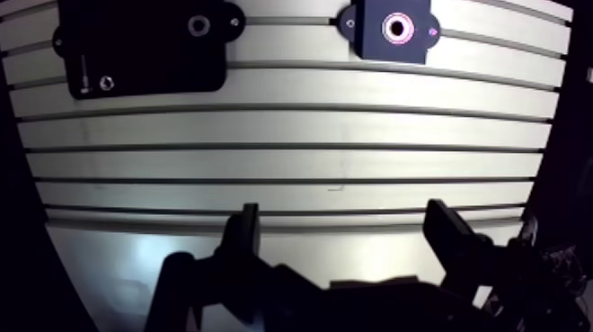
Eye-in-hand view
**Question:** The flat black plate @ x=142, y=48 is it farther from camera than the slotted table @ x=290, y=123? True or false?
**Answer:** False

